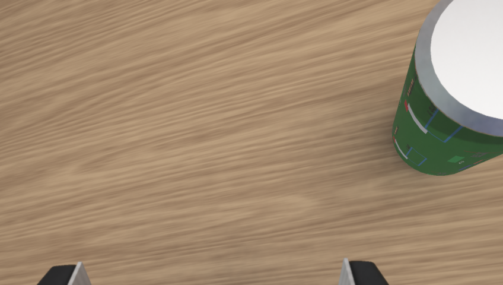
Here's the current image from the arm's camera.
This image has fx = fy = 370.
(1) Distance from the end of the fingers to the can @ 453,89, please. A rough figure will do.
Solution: 88mm.
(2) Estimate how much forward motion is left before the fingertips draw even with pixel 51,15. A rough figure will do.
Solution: 302mm.
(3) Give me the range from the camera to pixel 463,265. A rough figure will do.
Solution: 215mm.
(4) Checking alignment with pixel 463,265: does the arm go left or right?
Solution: Right.
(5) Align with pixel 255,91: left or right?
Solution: Right.
